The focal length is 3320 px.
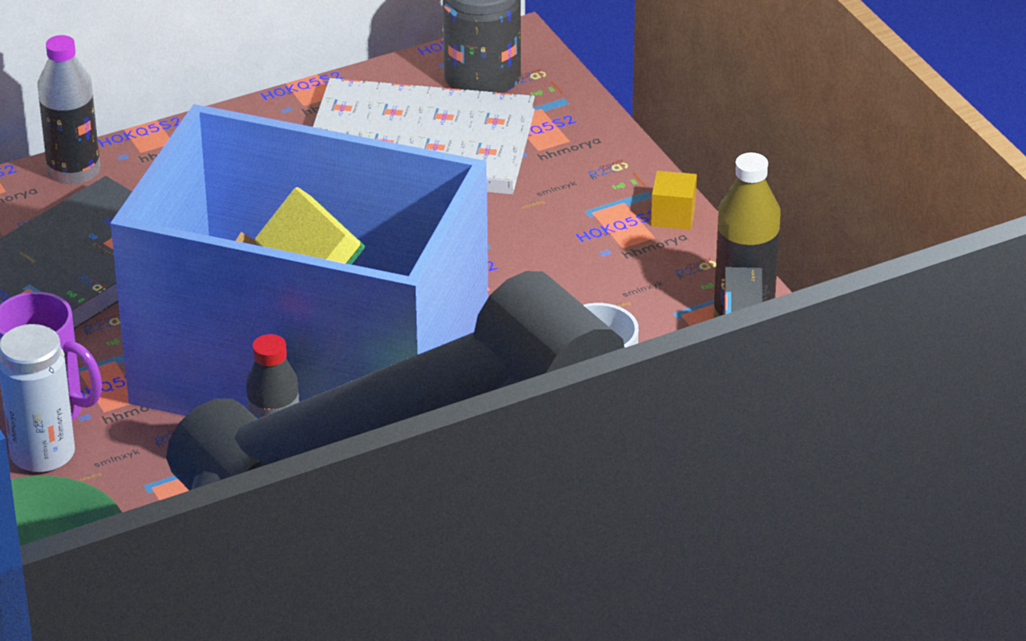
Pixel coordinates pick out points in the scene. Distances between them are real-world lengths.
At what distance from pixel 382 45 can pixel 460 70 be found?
173 millimetres

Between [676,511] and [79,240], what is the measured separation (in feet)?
3.122

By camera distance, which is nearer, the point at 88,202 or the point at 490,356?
the point at 490,356

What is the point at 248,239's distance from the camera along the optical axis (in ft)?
10.400

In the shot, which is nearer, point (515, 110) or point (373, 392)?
point (373, 392)

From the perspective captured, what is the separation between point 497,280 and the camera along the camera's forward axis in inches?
132.27

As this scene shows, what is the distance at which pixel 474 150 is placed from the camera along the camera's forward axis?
137.90 inches

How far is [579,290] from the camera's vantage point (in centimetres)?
334.7

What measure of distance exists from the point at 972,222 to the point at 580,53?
167.6 centimetres

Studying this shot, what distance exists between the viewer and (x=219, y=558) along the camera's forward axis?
2441 millimetres

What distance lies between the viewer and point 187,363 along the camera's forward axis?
3.154m

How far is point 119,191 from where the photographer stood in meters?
3.436

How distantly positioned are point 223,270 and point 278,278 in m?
0.055

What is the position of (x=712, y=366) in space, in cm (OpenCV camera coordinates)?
(15.5, 3.6, 256.8)

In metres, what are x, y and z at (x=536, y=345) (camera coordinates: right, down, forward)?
(0.019, 0.020, 2.689)

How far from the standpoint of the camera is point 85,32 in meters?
3.530

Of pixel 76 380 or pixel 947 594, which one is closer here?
pixel 947 594

